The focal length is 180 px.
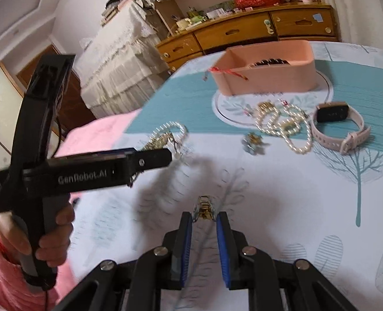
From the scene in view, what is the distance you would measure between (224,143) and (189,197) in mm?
80

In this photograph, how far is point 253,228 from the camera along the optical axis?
136mm

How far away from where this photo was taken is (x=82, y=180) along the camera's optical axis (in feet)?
0.324

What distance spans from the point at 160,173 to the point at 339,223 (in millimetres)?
221

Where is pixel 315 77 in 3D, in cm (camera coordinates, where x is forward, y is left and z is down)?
(19.7, -17.9, -12.1)

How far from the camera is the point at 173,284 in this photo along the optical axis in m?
0.058

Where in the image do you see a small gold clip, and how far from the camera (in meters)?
(203,210), 0.134 meters

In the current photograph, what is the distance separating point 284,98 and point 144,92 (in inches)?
55.67

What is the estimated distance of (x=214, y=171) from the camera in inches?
7.80

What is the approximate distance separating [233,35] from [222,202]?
103.7cm

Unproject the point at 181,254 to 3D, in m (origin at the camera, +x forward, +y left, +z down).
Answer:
(0.071, 0.005, 0.044)

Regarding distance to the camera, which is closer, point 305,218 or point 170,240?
point 170,240

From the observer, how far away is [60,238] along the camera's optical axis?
0.116 meters

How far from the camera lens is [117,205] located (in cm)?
25.0

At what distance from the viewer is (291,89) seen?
218mm

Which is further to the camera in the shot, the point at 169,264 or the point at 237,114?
the point at 237,114

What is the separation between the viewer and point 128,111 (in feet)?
5.774

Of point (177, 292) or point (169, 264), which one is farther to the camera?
point (177, 292)
